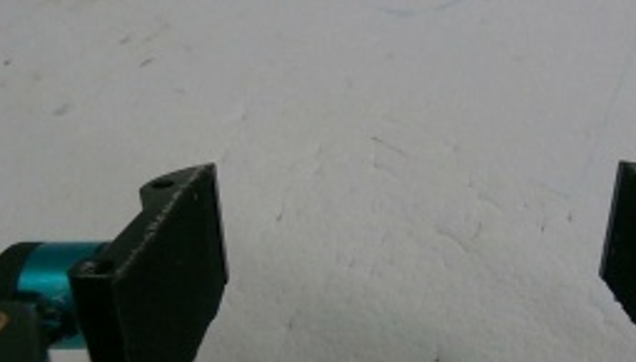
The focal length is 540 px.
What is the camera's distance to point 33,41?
0.661 ft

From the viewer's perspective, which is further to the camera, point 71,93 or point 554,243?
point 71,93

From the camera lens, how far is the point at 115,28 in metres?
0.207

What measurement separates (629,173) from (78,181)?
0.142 metres

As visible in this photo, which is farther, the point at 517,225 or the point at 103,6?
the point at 103,6

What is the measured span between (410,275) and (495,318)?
2.5cm

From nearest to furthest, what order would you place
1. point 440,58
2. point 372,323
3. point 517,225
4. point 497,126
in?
point 372,323, point 517,225, point 497,126, point 440,58

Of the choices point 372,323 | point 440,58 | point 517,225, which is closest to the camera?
point 372,323

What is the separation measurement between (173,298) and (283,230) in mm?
67

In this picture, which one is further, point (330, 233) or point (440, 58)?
point (440, 58)

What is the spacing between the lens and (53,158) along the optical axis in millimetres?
167

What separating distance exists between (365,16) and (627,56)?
10.5cm

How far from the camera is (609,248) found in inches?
4.20

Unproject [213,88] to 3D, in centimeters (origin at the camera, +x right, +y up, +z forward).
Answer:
(-3.4, 3.0, 18.8)

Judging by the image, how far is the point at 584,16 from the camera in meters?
0.226

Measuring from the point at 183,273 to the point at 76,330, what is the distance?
18 mm

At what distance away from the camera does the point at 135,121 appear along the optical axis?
0.583ft

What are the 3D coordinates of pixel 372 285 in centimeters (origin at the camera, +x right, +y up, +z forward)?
(1.5, -2.8, 14.1)

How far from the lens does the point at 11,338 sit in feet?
0.214

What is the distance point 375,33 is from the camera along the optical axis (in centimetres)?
21.1

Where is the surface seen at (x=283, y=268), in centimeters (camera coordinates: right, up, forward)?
(-0.9, -2.3, 14.4)

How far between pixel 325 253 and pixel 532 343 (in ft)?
0.193

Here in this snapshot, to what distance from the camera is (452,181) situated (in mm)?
165
